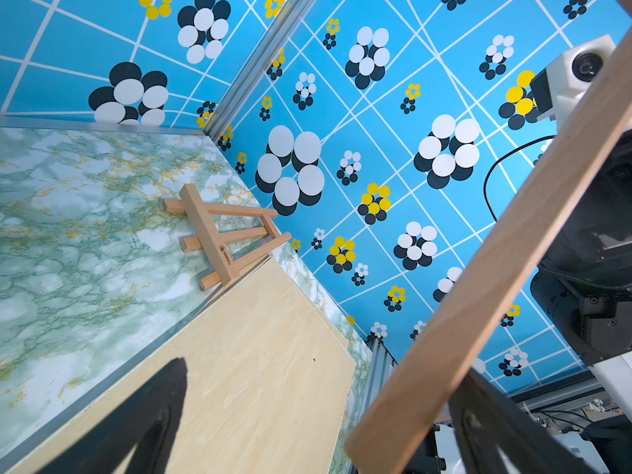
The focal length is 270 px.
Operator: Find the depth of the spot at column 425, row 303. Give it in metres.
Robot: ~0.709 m
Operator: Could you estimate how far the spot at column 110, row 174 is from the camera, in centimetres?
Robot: ~43.9 cm
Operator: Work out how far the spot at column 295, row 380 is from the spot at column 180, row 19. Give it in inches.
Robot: ~25.4 in
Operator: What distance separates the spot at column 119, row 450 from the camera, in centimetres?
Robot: ~6.7 cm
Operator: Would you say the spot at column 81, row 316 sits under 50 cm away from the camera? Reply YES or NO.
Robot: YES
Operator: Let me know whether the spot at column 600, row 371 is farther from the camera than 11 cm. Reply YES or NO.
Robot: YES
